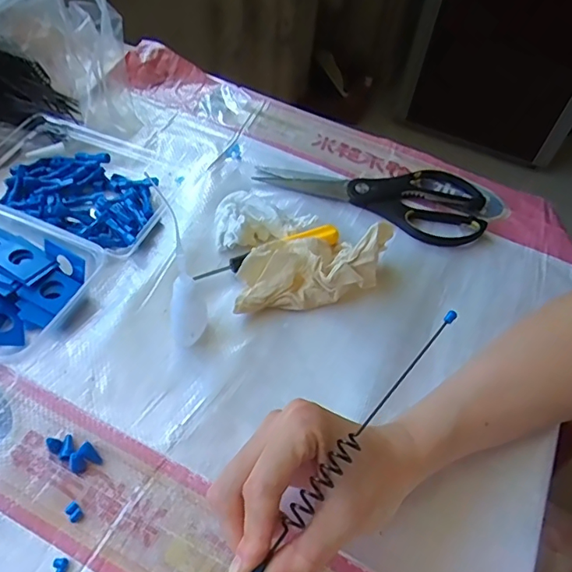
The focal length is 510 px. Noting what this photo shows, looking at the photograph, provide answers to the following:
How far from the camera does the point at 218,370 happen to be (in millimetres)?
381

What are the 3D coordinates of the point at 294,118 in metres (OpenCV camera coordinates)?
(0.010, -0.190, 0.576)

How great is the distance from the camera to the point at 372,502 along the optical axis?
0.27m

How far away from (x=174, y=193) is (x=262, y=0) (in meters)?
1.08

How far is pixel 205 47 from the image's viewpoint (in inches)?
57.88

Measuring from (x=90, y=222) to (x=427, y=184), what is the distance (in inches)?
13.01

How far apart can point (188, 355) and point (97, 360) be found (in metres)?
0.07

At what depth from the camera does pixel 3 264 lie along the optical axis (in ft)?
1.29

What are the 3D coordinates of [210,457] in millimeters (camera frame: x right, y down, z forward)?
(-50, 115, 339)

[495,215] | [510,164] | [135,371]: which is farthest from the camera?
[510,164]

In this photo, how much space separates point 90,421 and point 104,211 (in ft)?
0.65

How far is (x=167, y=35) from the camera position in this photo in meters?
1.44

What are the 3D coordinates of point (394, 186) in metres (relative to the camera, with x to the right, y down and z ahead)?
(0.110, -0.100, 0.512)

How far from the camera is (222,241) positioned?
1.457 ft

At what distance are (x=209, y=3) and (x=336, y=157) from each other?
3.500 ft

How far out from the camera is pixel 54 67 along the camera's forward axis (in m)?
0.54

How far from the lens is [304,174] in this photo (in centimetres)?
51.4

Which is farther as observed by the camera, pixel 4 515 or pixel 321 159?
pixel 321 159

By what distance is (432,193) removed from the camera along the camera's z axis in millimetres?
508

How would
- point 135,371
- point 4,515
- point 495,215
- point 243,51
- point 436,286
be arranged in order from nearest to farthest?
point 4,515 → point 135,371 → point 436,286 → point 495,215 → point 243,51

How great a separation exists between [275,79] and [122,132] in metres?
1.14

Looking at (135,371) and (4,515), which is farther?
(135,371)

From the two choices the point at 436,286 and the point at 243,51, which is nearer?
the point at 436,286
